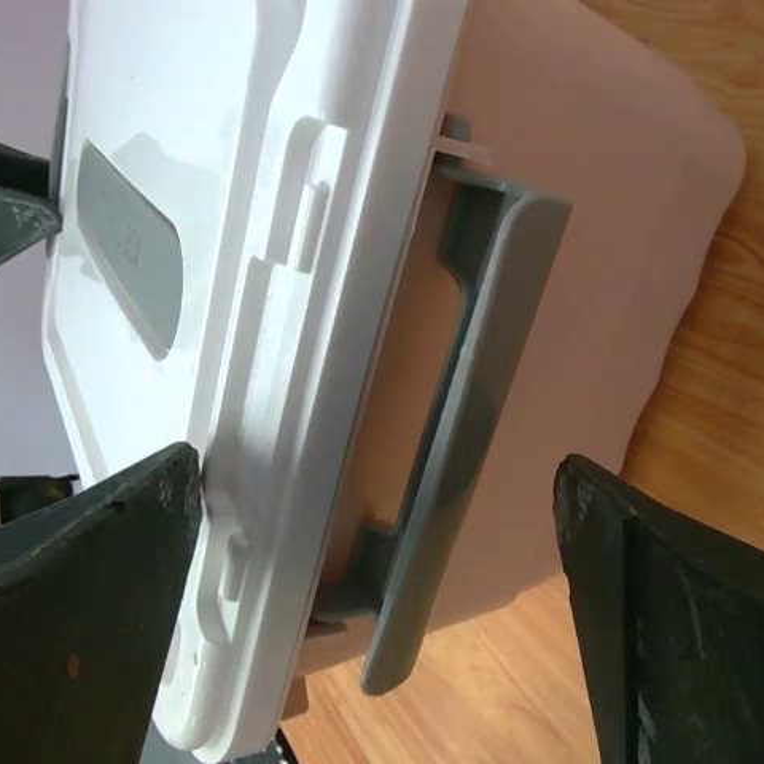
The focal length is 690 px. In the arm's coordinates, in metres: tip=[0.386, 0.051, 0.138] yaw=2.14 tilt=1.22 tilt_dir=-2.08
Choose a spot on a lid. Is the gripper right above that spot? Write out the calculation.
Lid: pixel (253, 112)
Going straight down, the gripper lands at: (376, 460)
Gap right in the image ~ 0.005 m, ignoring height (the point only appears left of the landing spot because of the viewpoint)
Gap up in the image ~ 0.068 m
Image right, in the arm's axes = (cos(yaw), sin(yaw)) = (cos(2.14), sin(2.14)) = (-0.539, 0.842)
Image up, in the arm's axes = (-sin(yaw), cos(yaw)) = (-0.842, -0.539)
Move = gap right * image right + gap up * image up = 0.005 * (-0.539, 0.842) + 0.068 * (-0.842, -0.539) = (-0.060, -0.032) m
Goal = tip + move = (0.386, 0.051) + (-0.060, -0.032) = (0.326, 0.019) m
Length of the move = sqrt((-0.060)**2 + (-0.032)**2) = 0.068 m
Lined up (within 0.02 m)? 0.068 >= 0.02, so no
